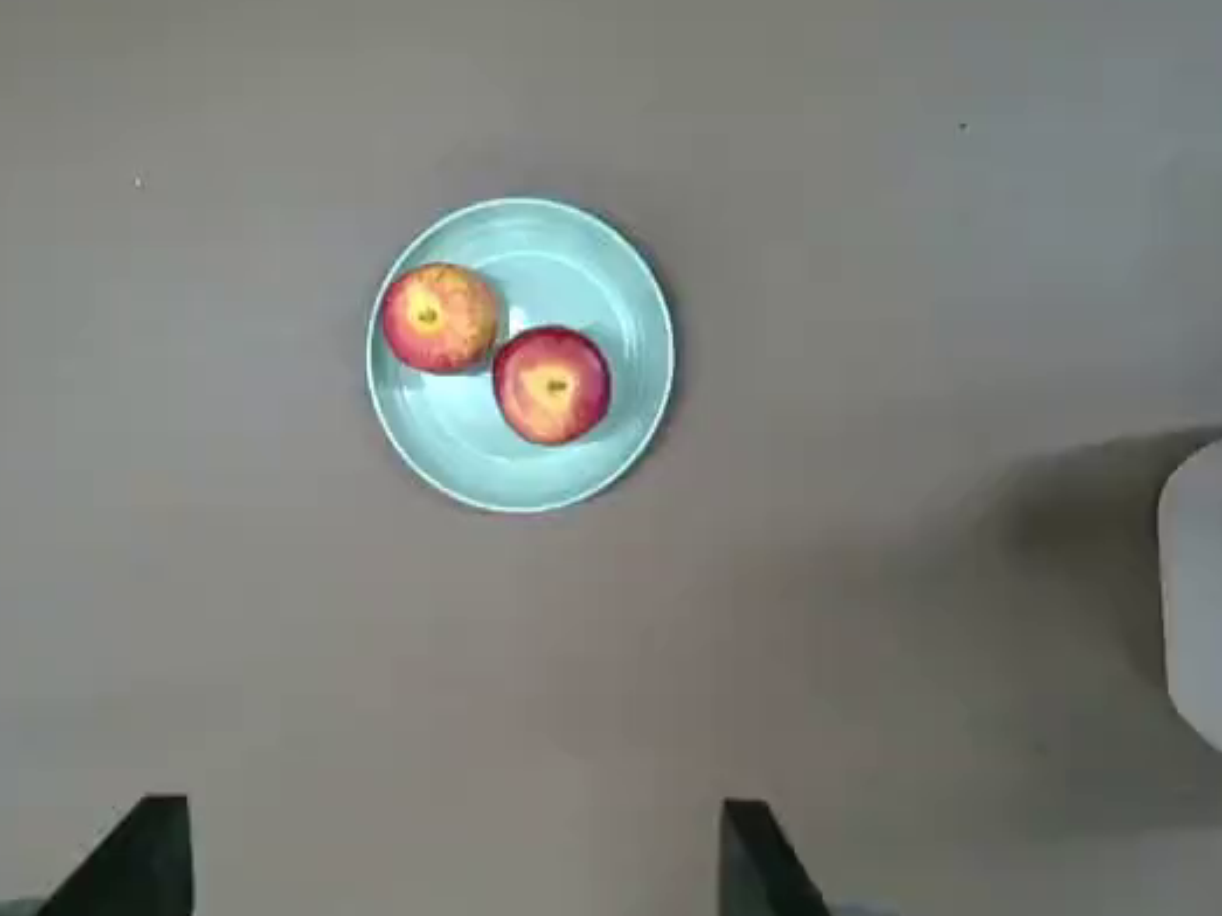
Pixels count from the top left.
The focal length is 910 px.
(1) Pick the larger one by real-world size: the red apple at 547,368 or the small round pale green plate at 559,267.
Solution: The small round pale green plate.
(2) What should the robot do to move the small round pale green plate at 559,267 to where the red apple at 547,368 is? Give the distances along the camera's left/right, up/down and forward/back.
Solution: Left 0.4 in, down 2.8 in and back 1.7 in.
